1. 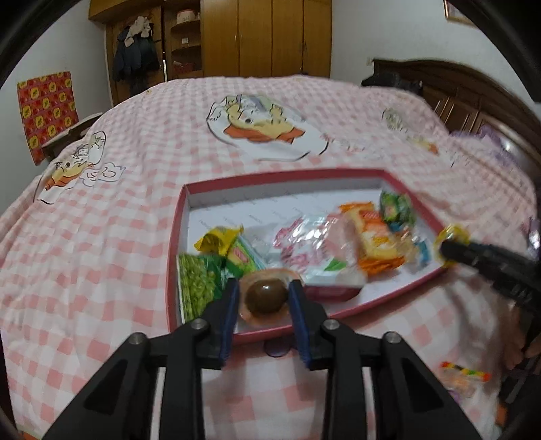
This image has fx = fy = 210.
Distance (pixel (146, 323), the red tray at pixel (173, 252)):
6 cm
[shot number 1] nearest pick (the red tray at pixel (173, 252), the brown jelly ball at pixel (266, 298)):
The brown jelly ball
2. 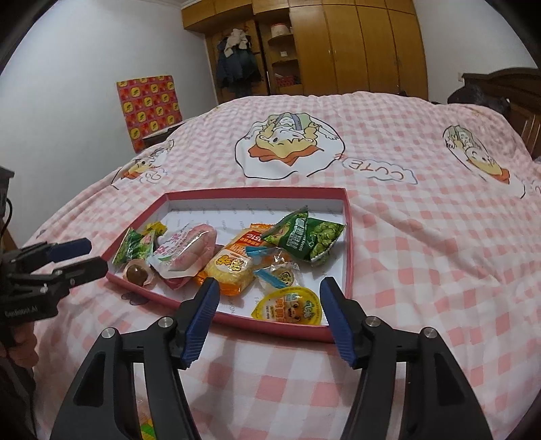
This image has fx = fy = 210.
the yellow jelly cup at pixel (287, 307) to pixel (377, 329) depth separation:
7 cm
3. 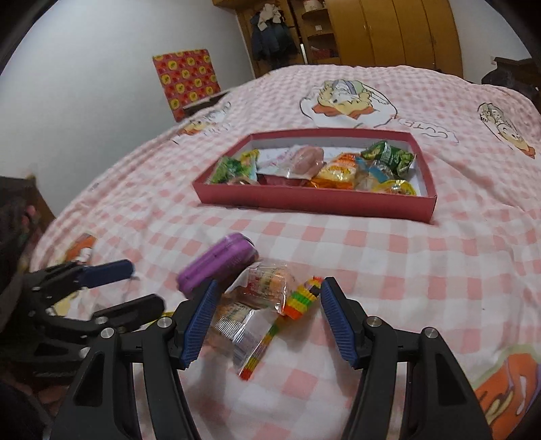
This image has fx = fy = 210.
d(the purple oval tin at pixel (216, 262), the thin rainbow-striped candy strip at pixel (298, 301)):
5 cm
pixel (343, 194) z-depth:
17 cm
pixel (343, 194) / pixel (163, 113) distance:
207 cm
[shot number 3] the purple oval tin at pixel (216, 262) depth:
12 cm
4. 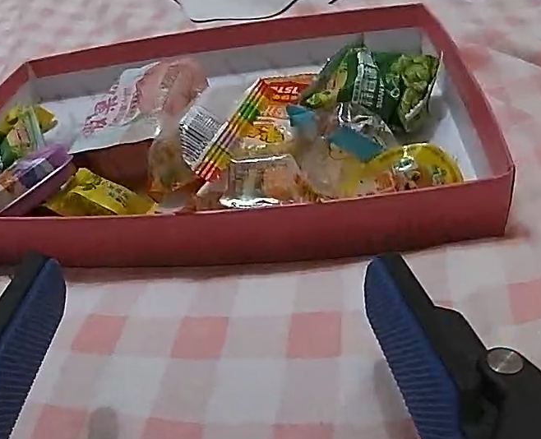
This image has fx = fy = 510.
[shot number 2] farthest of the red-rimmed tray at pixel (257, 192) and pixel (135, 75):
Pixel (135, 75)
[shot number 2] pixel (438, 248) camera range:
17 cm
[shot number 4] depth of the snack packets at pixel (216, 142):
21 cm
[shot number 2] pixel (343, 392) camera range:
8 cm
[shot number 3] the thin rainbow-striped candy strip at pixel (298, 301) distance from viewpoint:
11 cm
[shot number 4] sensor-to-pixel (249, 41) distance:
31 cm
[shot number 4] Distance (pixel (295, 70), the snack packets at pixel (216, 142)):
12 cm
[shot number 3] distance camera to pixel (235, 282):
12 cm
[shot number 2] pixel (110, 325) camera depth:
14 cm
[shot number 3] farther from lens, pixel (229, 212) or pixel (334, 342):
Pixel (229, 212)
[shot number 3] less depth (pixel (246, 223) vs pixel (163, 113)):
Pixel (246, 223)
